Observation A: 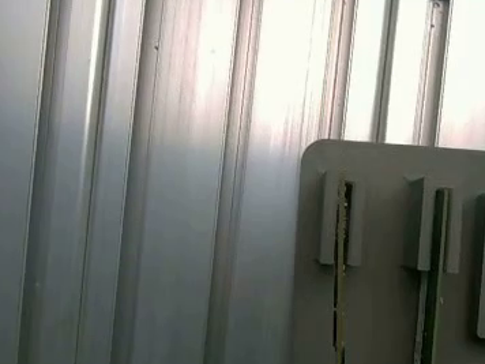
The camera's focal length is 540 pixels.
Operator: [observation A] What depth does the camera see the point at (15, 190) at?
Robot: 0.236 metres
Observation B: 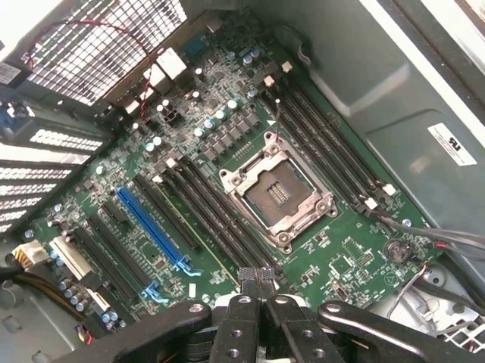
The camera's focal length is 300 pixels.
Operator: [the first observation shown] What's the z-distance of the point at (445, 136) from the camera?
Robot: 0.222 metres
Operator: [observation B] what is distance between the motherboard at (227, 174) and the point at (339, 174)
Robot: 0.105 metres
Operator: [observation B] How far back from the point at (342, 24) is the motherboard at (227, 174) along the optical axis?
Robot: 0.103 metres
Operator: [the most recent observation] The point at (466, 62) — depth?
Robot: 0.129 metres
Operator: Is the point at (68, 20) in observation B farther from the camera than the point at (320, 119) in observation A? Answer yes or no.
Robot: no
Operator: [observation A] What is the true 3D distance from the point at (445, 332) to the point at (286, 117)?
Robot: 0.111 metres
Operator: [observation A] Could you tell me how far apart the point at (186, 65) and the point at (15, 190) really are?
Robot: 0.090 metres
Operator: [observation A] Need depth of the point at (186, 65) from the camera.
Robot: 0.236 metres
